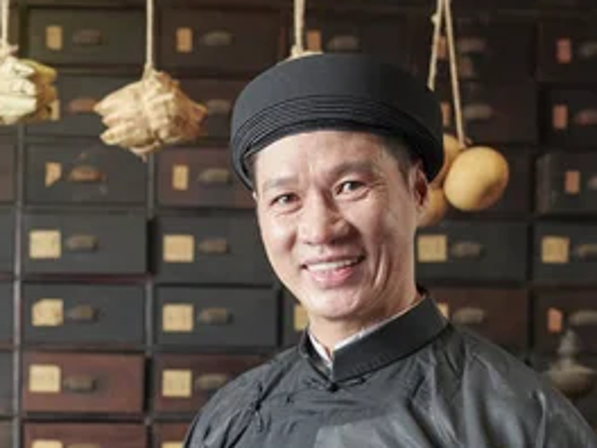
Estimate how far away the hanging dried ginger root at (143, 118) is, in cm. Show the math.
Opposite edges: (105, 144), (187, 95)
Real size ≈ 19.7 cm
Apparent size = √((187 - 105)² + (144 - 95)²) = 96 px
Focal length ≈ 1480 px
Depth = focal length · real size / apparent size = 1480 · 19.7 / 96 = 303.7 cm
